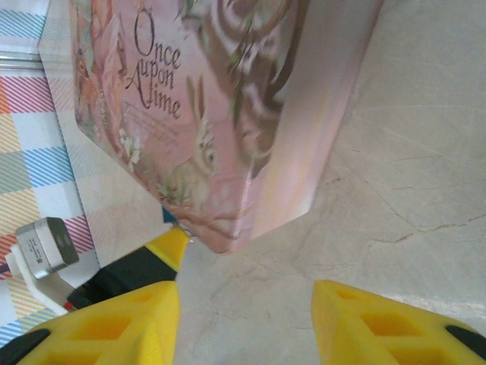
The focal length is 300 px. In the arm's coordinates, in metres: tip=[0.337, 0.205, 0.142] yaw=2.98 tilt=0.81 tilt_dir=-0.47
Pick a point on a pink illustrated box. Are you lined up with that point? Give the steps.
Pink illustrated box: at (205, 99)
Where the gripper would land if it went straight down: (394, 203)
Error right in the picture ≈ -0.071 m
Error up in the picture ≈ 0.063 m
Picture right, in the arm's axes = (cos(yaw), sin(yaw)) = (cos(2.98), sin(2.98)) = (-0.987, 0.161)
Picture up, in the arm's axes = (-sin(yaw), cos(yaw)) = (-0.161, -0.987)
Move = error right * picture right + error up * picture up = -0.071 * (-0.987, 0.161) + 0.063 * (-0.161, -0.987) = (0.060, -0.074) m
Target = tip + move = (0.337, 0.205) + (0.060, -0.074) = (0.397, 0.131) m
Length of the move = sqrt(0.060^2 + (-0.074)^2) = 0.095 m
Lined up (within 0.02 m)? 0.095 >= 0.02, so no
